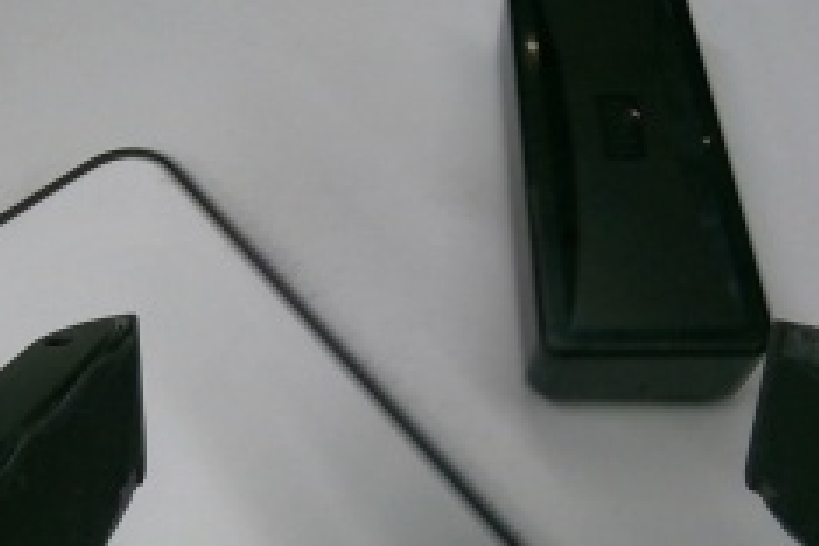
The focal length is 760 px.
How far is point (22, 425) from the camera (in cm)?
6.8
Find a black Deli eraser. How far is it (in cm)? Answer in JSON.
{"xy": [645, 327], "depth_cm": 16.0}
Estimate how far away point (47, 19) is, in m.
0.266
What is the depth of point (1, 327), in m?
0.200
